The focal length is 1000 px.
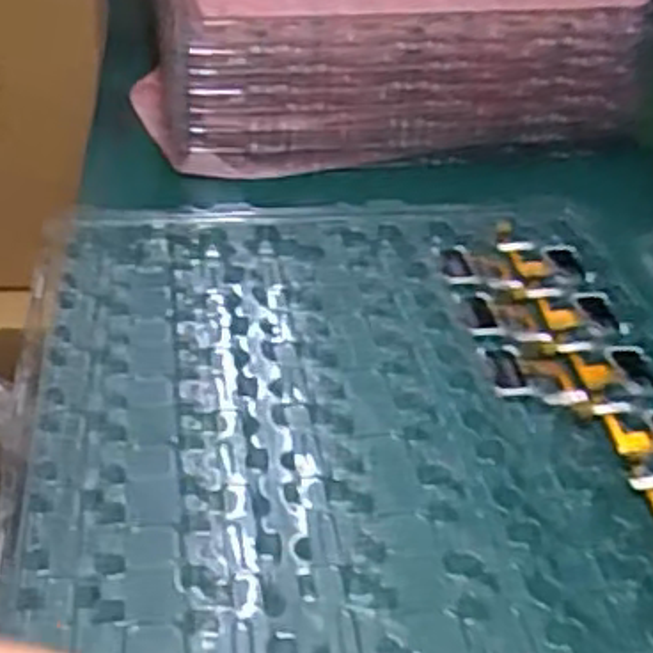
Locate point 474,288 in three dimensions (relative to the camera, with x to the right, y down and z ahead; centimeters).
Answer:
(7.6, -2.0, 52.7)

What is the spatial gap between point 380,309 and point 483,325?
0.051m

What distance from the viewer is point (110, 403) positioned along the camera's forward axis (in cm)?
43.2

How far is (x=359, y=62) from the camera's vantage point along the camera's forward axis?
615mm

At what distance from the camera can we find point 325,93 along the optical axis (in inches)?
24.32

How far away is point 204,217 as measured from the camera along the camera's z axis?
0.551m

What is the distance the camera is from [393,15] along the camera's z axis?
2.023ft

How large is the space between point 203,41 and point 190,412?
256 millimetres

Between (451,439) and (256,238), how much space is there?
0.577 feet

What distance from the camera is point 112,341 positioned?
18.41 inches

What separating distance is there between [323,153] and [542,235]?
151 mm

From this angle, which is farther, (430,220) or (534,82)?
(534,82)

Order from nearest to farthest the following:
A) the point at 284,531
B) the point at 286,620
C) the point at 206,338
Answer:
the point at 286,620 < the point at 284,531 < the point at 206,338

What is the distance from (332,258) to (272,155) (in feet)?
0.393

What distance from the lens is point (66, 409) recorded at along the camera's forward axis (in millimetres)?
426

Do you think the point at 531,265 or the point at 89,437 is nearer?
the point at 89,437

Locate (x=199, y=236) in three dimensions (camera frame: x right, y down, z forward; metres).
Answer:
(-0.069, -0.049, 0.543)

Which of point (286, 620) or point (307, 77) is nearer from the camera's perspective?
point (286, 620)

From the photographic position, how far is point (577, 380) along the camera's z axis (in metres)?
0.466

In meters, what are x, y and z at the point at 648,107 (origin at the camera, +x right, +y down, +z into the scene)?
(0.207, -0.141, 0.665)

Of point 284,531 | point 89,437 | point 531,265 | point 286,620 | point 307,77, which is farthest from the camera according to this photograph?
point 307,77

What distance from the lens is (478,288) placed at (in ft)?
1.729

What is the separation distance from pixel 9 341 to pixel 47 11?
0.852ft
